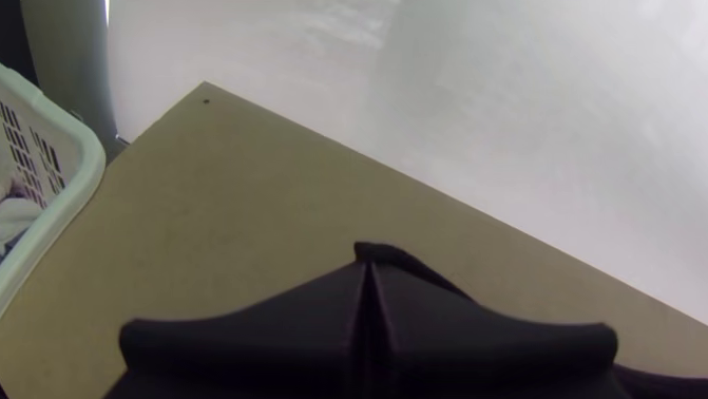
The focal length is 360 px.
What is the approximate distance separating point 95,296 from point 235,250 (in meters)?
0.110

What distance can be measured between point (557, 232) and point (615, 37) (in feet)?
0.951

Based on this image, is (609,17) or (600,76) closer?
(609,17)

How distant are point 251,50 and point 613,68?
0.442 meters

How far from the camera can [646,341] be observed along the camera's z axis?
0.938ft

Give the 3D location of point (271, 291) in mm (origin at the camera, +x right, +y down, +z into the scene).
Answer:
(-56, 63, 238)

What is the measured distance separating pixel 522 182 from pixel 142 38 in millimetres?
637

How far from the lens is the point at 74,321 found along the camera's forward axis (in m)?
0.179

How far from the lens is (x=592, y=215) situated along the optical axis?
0.425 m

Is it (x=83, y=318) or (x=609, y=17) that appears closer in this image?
(x=83, y=318)

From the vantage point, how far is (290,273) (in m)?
0.251

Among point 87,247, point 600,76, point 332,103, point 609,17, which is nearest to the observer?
point 87,247

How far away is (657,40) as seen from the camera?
0.809ft

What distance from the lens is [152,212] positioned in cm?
24.6

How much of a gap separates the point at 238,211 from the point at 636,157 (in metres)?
0.442

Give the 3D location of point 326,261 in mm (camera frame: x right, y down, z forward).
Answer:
(-20, 45, 264)

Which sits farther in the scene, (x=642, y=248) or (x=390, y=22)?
(x=642, y=248)

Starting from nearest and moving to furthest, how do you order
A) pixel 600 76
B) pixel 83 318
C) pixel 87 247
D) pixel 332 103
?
pixel 83 318
pixel 87 247
pixel 600 76
pixel 332 103

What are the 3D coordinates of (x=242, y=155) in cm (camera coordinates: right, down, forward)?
(-9.6, -3.7, 30.1)

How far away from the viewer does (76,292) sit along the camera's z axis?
0.190 meters

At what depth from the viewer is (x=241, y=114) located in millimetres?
330

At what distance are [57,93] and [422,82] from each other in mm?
1069

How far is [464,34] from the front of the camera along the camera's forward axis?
13.24 inches
